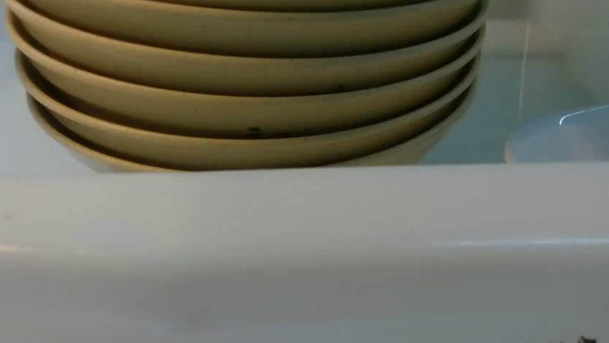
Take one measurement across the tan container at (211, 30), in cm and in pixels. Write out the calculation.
Real size: about 15.9 cm
Opposite edges: (39, 10), (468, 13)
Size in pixels = sqrt((468 - 39)^2 + (13 - 10)^2) = 429 px
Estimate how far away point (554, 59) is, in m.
0.516
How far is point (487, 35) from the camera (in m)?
0.554
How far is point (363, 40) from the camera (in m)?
0.226
